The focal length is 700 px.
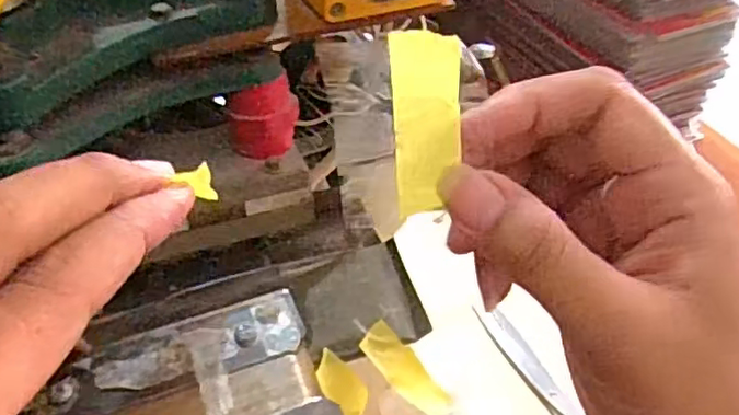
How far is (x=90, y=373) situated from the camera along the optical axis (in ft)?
0.664

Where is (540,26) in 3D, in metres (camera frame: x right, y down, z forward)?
(0.167, -0.176, 0.675)

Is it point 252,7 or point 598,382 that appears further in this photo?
point 252,7

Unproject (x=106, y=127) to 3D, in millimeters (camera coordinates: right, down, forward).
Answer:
(-120, -37, 325)

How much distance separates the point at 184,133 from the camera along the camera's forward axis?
35.0 centimetres

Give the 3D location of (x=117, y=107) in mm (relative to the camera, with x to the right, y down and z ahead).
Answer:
(-115, -46, 325)

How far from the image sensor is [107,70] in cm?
31.4

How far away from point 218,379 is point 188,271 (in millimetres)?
179

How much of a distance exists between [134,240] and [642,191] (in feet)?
0.485

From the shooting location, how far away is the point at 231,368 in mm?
206

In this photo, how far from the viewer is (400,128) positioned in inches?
8.19

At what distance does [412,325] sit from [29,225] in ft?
0.846

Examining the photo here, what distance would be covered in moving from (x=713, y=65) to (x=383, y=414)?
0.426 meters

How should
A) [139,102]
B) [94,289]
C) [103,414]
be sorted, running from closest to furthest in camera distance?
[94,289] < [103,414] < [139,102]

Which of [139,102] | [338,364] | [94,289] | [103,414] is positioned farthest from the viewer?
[338,364]

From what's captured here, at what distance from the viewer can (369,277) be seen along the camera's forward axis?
0.397 meters

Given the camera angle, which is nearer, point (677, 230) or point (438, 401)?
point (677, 230)

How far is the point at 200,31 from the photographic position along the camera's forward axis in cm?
33.0

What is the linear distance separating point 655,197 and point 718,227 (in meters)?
0.020

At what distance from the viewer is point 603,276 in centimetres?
20.2

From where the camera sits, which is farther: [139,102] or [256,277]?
[256,277]

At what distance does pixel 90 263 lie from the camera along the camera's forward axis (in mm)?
163

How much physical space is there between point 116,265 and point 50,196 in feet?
0.071
